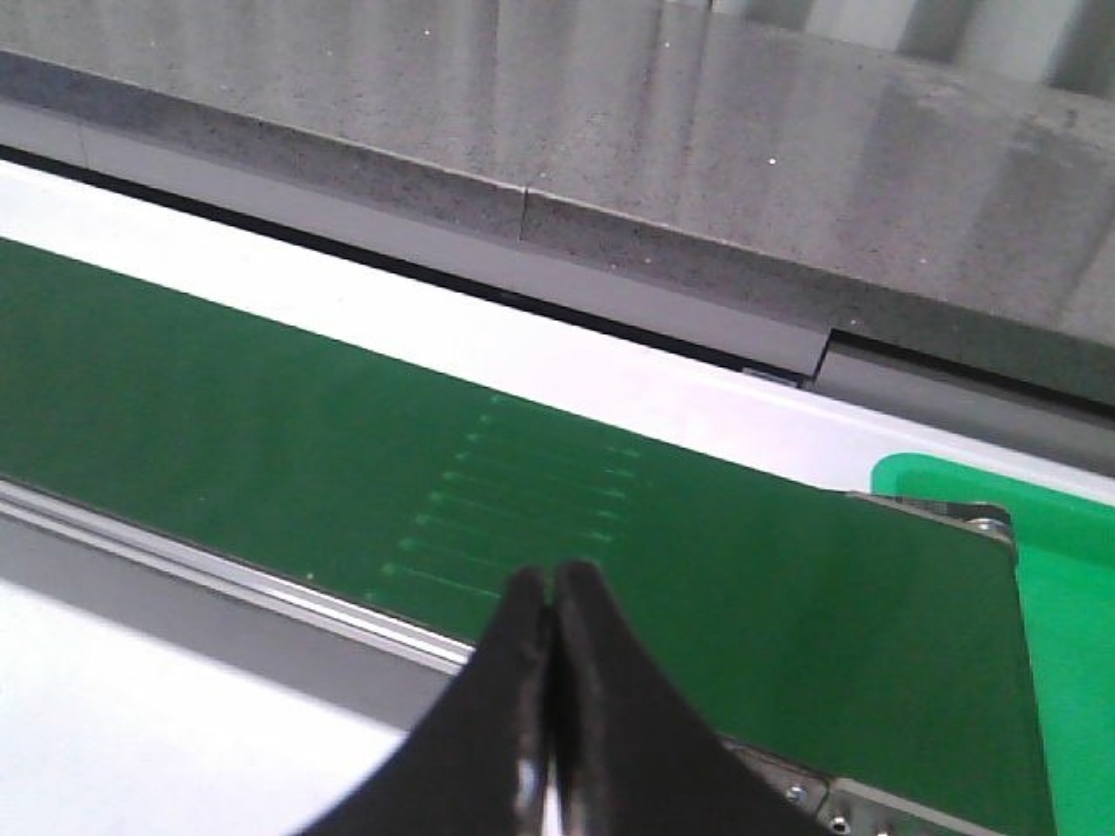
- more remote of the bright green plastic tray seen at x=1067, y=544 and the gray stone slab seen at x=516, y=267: the gray stone slab
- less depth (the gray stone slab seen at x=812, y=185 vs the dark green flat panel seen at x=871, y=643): the dark green flat panel
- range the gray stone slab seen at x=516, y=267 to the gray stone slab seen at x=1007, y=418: 0.350 m
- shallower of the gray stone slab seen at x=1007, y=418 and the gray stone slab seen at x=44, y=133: the gray stone slab seen at x=1007, y=418
